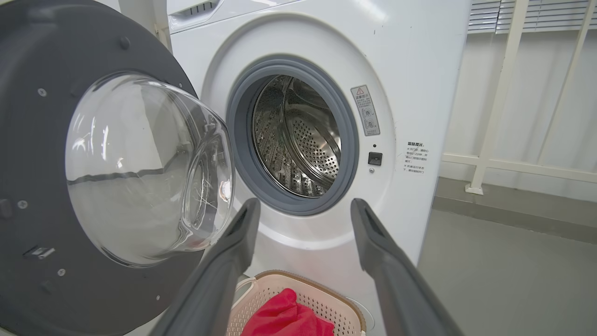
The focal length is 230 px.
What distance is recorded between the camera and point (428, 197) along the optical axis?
357mm

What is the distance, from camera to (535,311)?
61.4 cm

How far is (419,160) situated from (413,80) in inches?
4.45

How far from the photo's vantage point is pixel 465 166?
3.826 ft

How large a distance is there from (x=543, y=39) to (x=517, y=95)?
226 millimetres

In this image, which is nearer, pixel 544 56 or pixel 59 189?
pixel 59 189

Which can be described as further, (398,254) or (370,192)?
(370,192)

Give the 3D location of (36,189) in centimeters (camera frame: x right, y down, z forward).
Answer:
(-24.2, 0.2, 20.3)

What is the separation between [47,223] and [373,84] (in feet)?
1.413

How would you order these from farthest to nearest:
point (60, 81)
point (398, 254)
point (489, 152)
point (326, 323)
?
point (489, 152) → point (326, 323) → point (60, 81) → point (398, 254)

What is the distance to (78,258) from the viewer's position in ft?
0.786

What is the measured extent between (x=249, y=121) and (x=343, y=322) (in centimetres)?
54.0

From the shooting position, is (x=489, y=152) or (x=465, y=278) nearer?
(x=465, y=278)

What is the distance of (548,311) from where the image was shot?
608 millimetres

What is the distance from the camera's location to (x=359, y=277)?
0.491 metres

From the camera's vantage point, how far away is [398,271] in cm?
6.9

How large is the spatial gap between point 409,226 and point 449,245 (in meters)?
0.665

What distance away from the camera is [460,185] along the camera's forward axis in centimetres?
120.2

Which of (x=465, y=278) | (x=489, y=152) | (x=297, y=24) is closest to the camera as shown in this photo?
(x=297, y=24)

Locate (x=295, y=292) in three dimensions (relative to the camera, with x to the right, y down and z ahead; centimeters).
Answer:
(-0.6, 26.7, 57.7)

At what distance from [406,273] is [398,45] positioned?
1.113 feet

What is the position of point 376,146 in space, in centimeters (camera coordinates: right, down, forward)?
(13.5, -6.8, 38.9)

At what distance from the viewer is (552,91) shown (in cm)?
89.8
